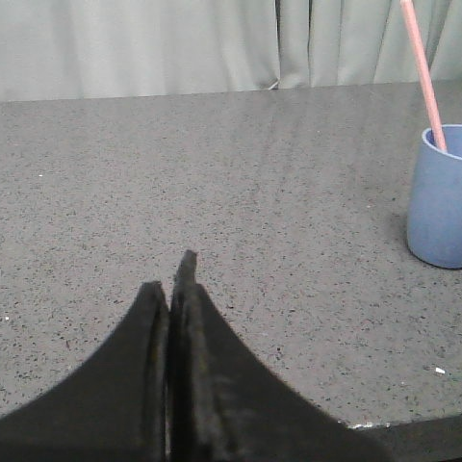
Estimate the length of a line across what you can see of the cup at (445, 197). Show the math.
Real size ≈ 12.1 cm
Endpoints: (445, 125), (445, 268)
Size in pixels = 268 - 125 = 143 px
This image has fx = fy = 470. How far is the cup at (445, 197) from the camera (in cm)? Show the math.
Depth = focal length * real size / size in pixels = 470 * 12.1 / 143 = 39.8 cm
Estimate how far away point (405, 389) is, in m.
0.304
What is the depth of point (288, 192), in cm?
52.4
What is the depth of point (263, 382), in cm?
7.5
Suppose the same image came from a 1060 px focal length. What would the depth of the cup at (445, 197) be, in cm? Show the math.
Depth = focal length * real size / size in pixels = 1060 * 12.1 / 143 = 89.7 cm
